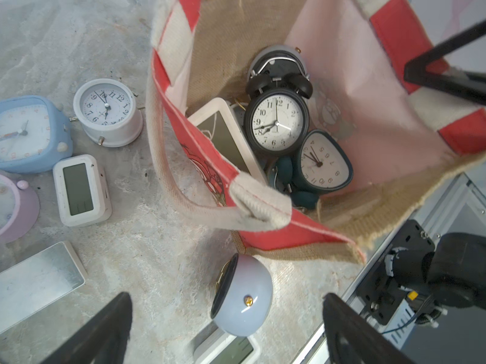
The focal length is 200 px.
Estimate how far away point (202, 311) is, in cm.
30.0
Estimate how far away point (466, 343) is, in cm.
38.3
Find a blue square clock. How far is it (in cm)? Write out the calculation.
Pixel: (24, 128)
Edge pixels: (20, 96), (29, 173)
Apparent size = √((29 − 20)² + (173 − 96)²) = 78 px
Real size ≈ 9.7 cm
Distance = focal length × real size ÷ apparent size = 200 × 9.7 ÷ 78 = 24.9 cm
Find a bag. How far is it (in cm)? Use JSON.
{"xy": [358, 41], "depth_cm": 21.8}
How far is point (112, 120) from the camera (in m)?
0.297
